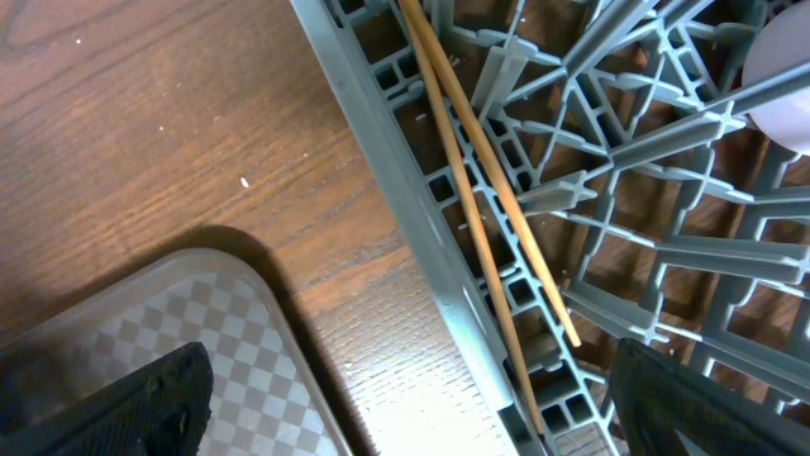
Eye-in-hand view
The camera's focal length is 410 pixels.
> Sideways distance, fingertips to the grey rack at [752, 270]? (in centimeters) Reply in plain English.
The left/right displacement of the grey rack relative to the tool tip is 12.6 cm right.
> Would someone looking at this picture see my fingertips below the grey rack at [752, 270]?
Yes.
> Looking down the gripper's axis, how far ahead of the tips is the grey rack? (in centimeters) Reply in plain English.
The along-axis distance from the fingertips to the grey rack works out to 5.6 cm.
